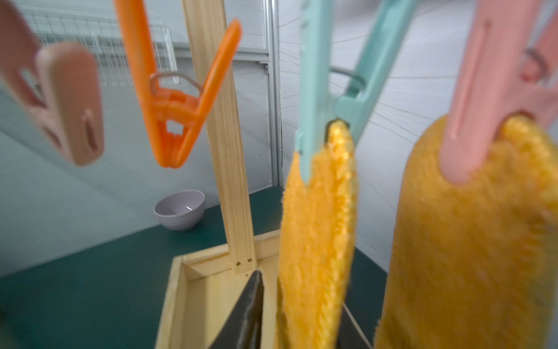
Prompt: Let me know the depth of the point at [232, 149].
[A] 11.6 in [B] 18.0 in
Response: A

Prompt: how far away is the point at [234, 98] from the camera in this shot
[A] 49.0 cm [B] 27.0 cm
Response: B

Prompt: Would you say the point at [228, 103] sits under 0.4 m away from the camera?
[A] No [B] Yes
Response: B

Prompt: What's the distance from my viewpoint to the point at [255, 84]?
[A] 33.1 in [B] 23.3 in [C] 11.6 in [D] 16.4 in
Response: B

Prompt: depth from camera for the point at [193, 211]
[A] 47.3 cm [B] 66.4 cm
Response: A

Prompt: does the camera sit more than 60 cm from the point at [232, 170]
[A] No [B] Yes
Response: A

